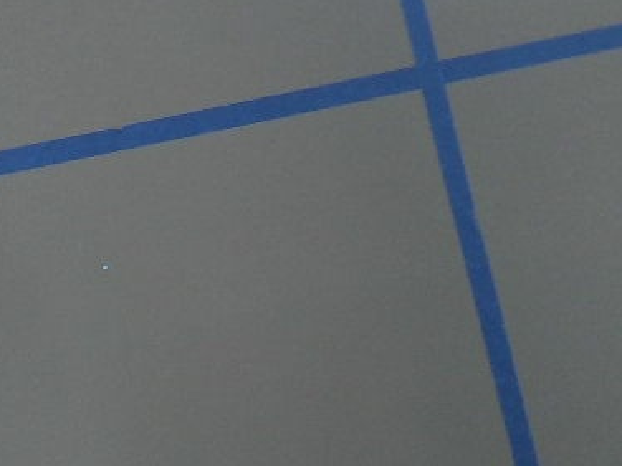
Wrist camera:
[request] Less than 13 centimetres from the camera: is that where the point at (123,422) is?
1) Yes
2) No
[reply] 2) No
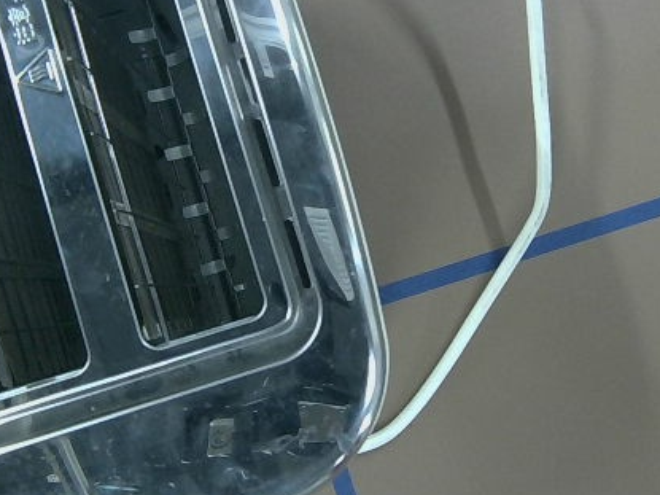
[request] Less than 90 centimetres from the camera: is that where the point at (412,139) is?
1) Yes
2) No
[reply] 1) Yes
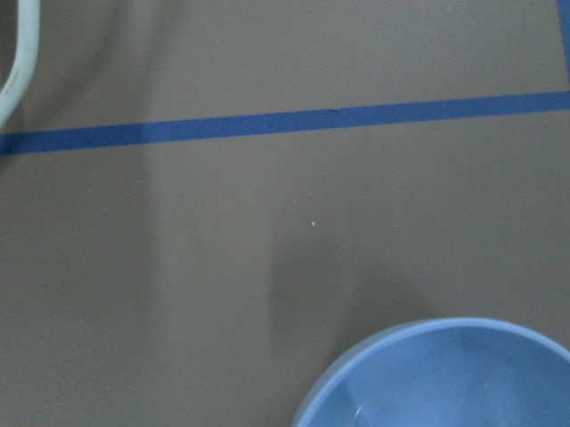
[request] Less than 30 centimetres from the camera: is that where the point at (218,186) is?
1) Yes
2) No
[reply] 1) Yes
